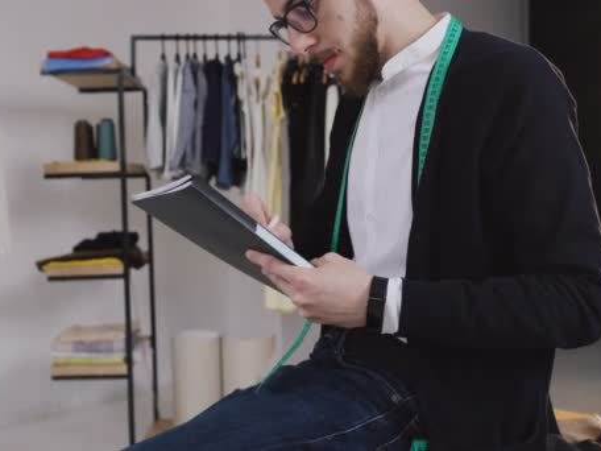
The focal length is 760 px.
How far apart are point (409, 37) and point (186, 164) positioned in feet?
7.68

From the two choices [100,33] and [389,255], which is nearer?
[389,255]

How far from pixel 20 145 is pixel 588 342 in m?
3.07

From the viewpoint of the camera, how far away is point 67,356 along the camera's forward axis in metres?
2.97

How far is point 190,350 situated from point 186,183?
250cm

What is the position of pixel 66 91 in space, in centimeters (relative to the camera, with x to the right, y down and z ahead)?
(-109, -62, 359)

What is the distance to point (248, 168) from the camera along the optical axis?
3.32m

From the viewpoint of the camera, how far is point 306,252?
1269 millimetres

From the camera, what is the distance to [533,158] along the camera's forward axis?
87cm

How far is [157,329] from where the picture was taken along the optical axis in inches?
159

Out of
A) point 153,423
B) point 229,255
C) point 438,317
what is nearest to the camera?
point 438,317

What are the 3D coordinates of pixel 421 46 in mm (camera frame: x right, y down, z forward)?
(172, -255, 1085)

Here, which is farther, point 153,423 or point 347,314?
point 153,423

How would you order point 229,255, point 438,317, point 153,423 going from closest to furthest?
point 438,317
point 229,255
point 153,423

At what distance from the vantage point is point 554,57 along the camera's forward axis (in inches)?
204

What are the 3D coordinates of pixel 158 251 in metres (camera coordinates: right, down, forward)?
(-0.74, 0.13, 4.00)

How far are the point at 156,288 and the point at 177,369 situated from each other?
33.4 inches

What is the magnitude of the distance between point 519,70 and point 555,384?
3282 mm

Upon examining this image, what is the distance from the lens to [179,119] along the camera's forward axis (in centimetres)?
335

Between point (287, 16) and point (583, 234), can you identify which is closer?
point (583, 234)

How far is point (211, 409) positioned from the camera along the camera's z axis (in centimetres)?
101

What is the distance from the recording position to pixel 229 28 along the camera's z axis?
13.5ft

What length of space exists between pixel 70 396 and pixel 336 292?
10.3 feet
